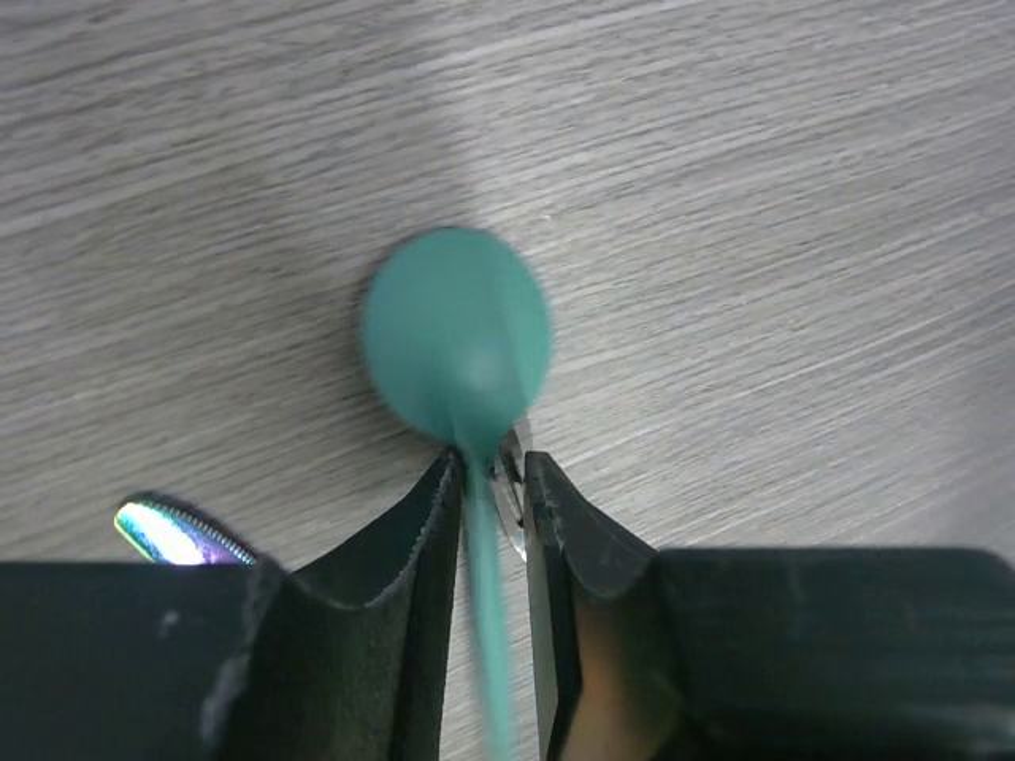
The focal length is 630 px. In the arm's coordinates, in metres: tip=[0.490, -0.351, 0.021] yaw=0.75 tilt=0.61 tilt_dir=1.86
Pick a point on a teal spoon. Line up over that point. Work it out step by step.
Teal spoon: pixel (455, 321)
Spot straight below the gripper: (494, 460)
Offset right in the image ≈ -0.010 m
Offset up in the image ≈ 0.036 m
Image right, in the arm's axes = (cos(yaw), sin(yaw)) = (cos(0.75), sin(0.75)) = (0.732, 0.682)
Image up, in the arm's axes = (-sin(yaw), cos(yaw)) = (-0.682, 0.732)
Move = offset right × image right + offset up × image up = -0.010 × (0.732, 0.682) + 0.036 × (-0.682, 0.732) = (-0.032, 0.020) m
Goal = tip + move = (0.490, -0.351) + (-0.032, 0.020) = (0.458, -0.331) m
Distance to move = √((-0.032)² + 0.020²) = 0.038 m
Lined up already (within 0.02 m)? 0.038 ≥ 0.02, so no
